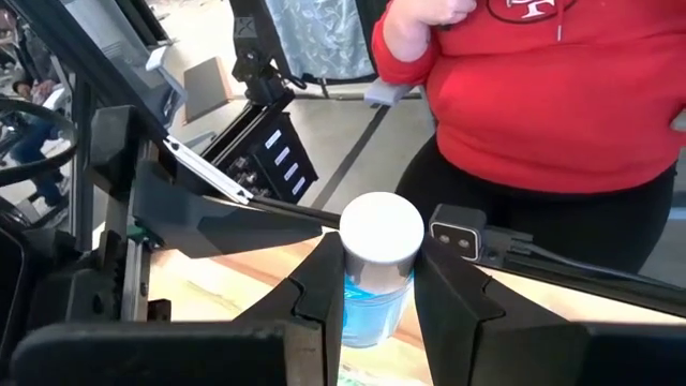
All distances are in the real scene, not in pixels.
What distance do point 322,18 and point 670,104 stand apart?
2504 millimetres

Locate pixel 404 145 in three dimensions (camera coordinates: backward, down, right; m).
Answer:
(-2.139, -0.315, 0.365)

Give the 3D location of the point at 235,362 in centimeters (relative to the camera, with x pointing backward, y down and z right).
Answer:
(-3.6, 1.7, -1.2)

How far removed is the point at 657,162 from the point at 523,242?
15.46 inches

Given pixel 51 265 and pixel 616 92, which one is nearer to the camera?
pixel 51 265

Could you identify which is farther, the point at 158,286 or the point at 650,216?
the point at 650,216

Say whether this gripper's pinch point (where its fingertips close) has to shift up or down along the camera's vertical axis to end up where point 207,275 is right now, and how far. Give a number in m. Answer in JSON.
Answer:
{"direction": "down", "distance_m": 0.086}

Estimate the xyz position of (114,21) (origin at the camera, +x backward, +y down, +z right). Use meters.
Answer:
(-2.860, -1.455, -1.926)

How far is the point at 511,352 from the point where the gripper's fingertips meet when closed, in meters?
0.060

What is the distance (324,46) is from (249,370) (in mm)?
2995

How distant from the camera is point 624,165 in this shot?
0.530 metres

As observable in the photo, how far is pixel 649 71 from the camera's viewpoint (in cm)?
45.0

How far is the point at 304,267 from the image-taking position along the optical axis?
0.271ft

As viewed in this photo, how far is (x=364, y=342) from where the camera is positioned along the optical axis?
0.136 metres

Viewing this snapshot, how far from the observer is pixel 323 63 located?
291.1 cm

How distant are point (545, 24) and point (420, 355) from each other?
1.499 ft

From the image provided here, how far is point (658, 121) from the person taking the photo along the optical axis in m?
0.484

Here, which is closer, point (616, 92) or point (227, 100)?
point (616, 92)

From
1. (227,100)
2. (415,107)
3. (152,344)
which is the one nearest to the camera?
(152,344)

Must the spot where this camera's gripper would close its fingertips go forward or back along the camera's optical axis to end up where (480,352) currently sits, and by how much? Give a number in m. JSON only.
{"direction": "back", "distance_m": 0.049}

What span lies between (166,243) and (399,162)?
76.11 inches

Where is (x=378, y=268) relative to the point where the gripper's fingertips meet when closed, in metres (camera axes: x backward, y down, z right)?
(0.014, 0.001, -0.001)

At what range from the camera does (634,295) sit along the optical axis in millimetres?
291

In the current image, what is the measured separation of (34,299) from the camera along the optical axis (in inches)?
4.57

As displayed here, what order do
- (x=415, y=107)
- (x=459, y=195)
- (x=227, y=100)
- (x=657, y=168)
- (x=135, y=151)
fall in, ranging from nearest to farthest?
(x=135, y=151)
(x=657, y=168)
(x=459, y=195)
(x=415, y=107)
(x=227, y=100)

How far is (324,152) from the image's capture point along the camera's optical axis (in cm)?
237.1

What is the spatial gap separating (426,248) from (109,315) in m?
0.120
